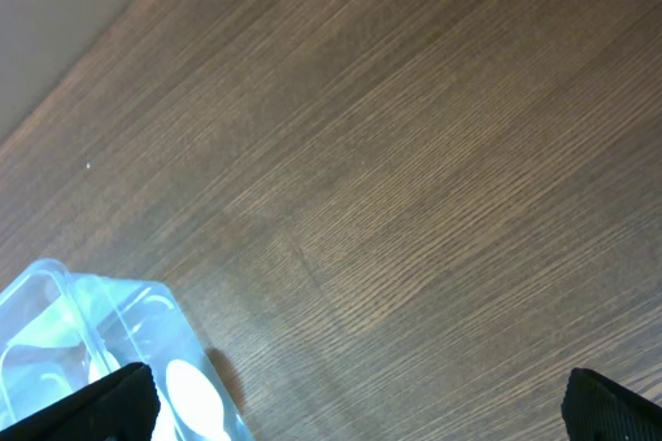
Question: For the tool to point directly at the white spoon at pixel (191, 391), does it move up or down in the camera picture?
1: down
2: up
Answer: 1: down

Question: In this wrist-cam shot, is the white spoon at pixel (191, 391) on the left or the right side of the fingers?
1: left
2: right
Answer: 1: left

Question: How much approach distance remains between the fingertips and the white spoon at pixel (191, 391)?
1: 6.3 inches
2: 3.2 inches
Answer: 1: 6.3 inches

